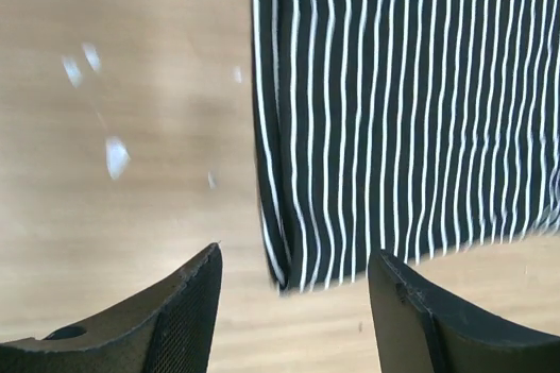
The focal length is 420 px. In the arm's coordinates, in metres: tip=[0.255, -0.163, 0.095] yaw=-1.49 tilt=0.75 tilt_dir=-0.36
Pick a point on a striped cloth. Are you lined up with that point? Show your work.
Striped cloth: pixel (448, 95)
Where the gripper would land, going straight down: (240, 207)
Error right in the picture ≈ 0.132 m
Error up in the picture ≈ 0.061 m
Picture right, in the arm's axes = (cos(yaw), sin(yaw)) = (cos(-1.49), sin(-1.49)) = (0.081, -0.997)
Picture up, in the arm's axes = (-sin(yaw), cos(yaw)) = (0.997, 0.081)
Move = error right · picture right + error up · picture up = 0.132 · (0.081, -0.997) + 0.061 · (0.997, 0.081) = (0.072, -0.127) m
Goal = tip + move = (0.255, -0.163) + (0.072, -0.127) = (0.327, -0.290) m
Distance to move = √(0.072² + (-0.127)²) = 0.146 m
Lined up (within 0.02 m)? 0.146 ≥ 0.02, so no
